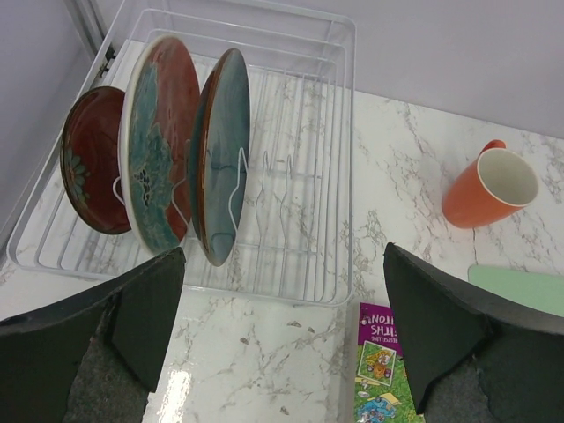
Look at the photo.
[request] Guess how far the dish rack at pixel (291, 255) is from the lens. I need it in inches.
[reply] 17.5 inches
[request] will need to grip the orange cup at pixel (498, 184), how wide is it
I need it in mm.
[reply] 74 millimetres
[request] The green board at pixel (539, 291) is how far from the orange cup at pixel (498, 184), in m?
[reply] 0.156 metres
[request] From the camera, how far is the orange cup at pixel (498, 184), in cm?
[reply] 45.4 centimetres
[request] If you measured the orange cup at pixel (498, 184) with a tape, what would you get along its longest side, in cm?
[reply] 11.6 centimetres
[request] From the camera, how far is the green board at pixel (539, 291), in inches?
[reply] 18.1 inches
